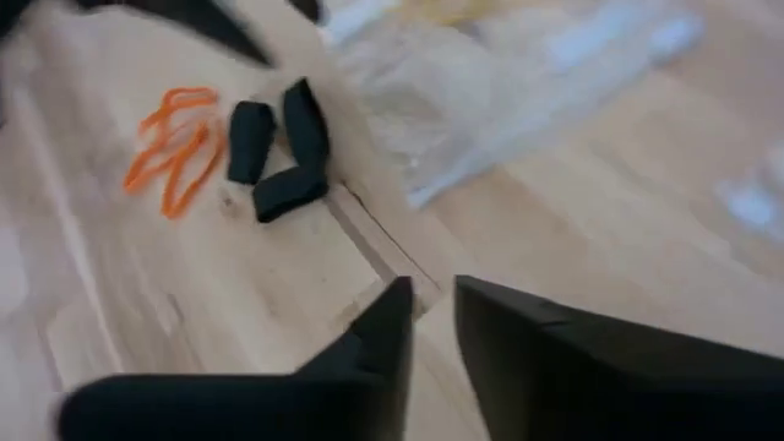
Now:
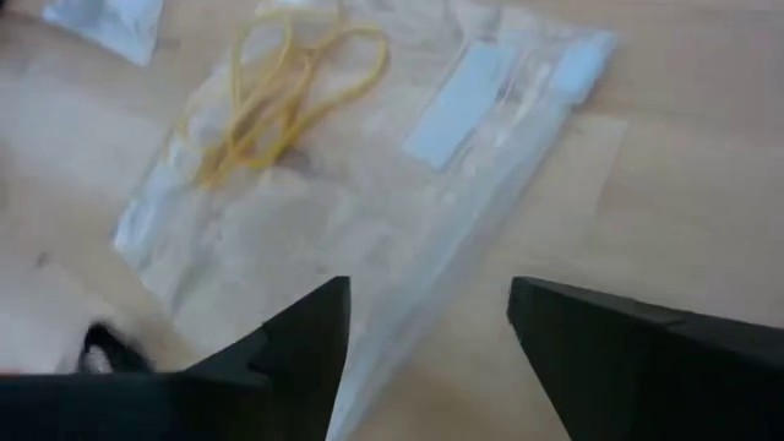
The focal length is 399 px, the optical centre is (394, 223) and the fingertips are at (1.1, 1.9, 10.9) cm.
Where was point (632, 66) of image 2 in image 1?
[708, 50]
